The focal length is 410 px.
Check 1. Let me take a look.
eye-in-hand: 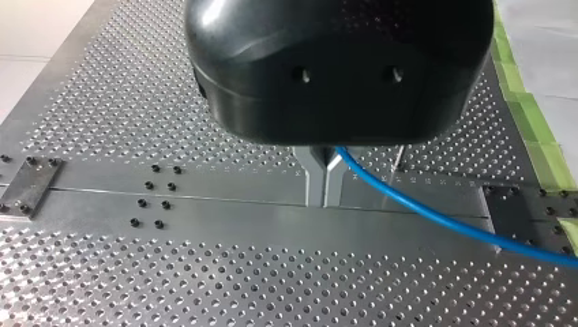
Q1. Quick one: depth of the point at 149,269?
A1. 47.7 centimeters

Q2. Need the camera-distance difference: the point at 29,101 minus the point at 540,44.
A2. -15.4 centimeters

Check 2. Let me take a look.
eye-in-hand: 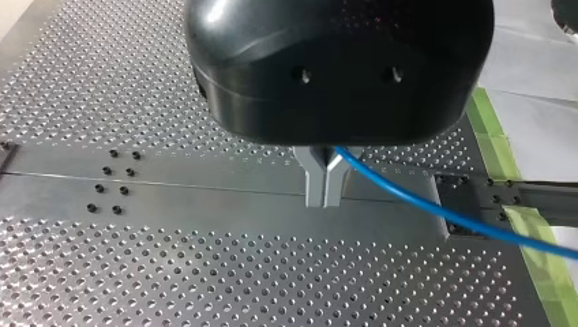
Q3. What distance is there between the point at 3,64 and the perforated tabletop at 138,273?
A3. 45.6 centimeters

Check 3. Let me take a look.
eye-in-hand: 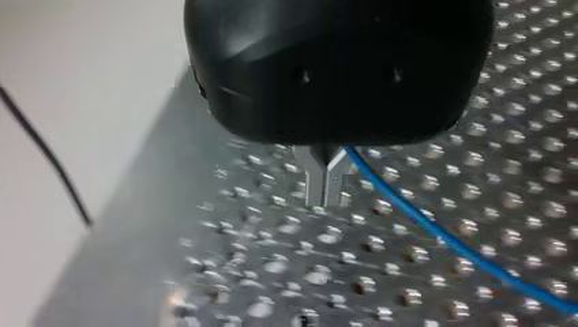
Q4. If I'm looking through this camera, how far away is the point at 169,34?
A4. 27.7 centimeters

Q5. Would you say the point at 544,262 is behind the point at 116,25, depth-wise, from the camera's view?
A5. No

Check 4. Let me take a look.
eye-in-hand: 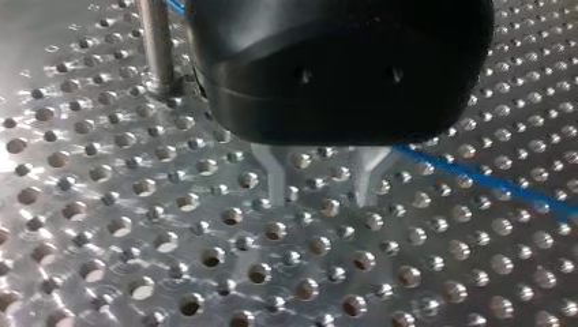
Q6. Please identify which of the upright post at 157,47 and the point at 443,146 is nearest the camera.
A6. The upright post at 157,47

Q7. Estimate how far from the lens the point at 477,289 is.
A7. 17.8 centimeters

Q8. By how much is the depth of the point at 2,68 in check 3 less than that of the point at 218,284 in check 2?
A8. 19.8 centimeters

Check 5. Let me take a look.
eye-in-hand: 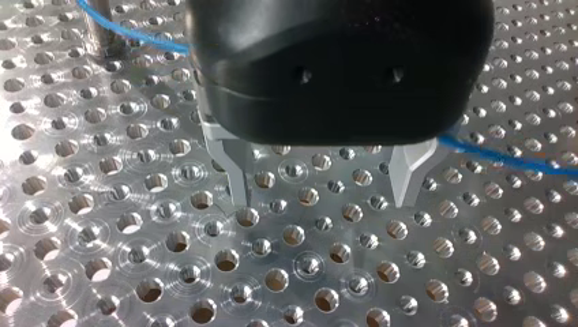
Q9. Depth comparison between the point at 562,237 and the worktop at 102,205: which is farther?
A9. The point at 562,237

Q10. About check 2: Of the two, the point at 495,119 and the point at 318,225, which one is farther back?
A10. The point at 495,119

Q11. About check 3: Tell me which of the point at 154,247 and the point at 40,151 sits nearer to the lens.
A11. The point at 154,247

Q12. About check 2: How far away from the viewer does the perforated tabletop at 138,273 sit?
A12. 46.3 centimeters

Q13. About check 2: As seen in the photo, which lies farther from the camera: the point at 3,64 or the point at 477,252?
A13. The point at 3,64

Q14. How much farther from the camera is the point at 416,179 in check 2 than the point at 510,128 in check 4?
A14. 35.4 centimeters

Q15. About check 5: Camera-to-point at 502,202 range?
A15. 19.5 centimeters

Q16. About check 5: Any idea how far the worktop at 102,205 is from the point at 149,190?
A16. 1.8 centimeters

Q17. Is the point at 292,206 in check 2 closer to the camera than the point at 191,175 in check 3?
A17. No

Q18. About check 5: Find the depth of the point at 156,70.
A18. 20.6 centimeters

